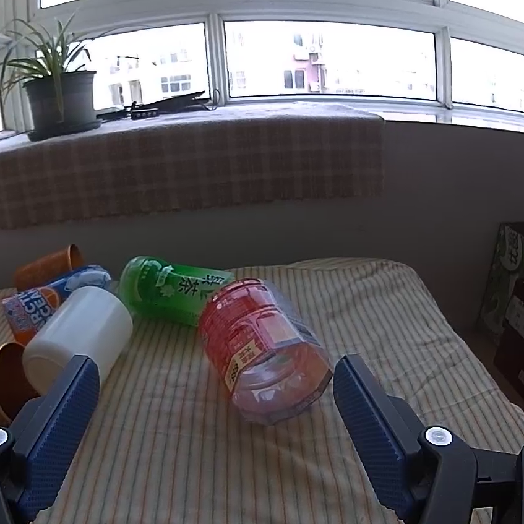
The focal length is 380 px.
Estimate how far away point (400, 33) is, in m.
1.13
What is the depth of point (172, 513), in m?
0.20
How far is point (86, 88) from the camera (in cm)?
62.7
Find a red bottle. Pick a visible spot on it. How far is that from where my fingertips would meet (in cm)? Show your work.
Where the fingertips would meet: at (220, 364), depth ≈ 12.9 cm
Red bottle: at (261, 351), depth ≈ 24.3 cm
Forward = object depth − fingertip depth = 24.3 − 12.9 = 11.4 cm
Right of the fingertips ≈ 2.8 cm
Down from the fingertips ≈ 2.3 cm
Total distance = √(forward² + right² + down²) = √(11.4² + 2.8² + 2.3²) = 12.0 cm
